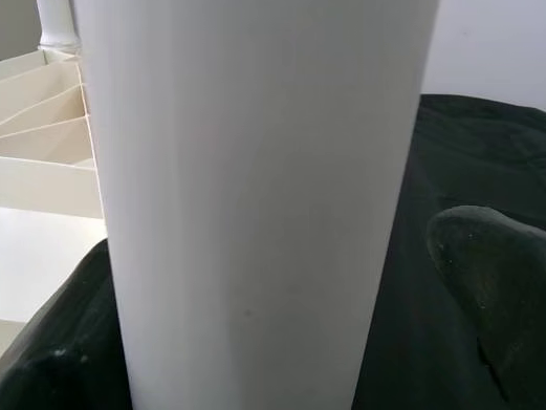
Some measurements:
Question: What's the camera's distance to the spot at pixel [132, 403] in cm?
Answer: 6.8 cm.

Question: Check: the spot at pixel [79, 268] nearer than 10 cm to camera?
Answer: Yes.

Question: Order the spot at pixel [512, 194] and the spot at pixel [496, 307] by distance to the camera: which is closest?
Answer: The spot at pixel [496, 307].

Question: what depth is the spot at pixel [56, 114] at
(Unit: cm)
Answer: 34.0 cm.

